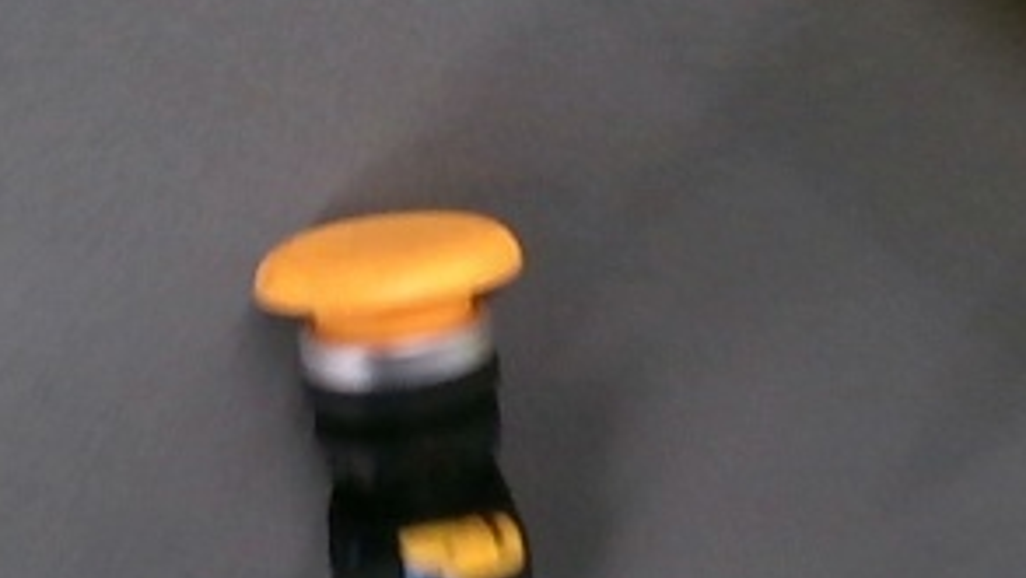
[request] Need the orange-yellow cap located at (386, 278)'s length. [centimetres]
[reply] 3.9 cm.
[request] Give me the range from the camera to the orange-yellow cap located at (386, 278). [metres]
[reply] 0.191 m.
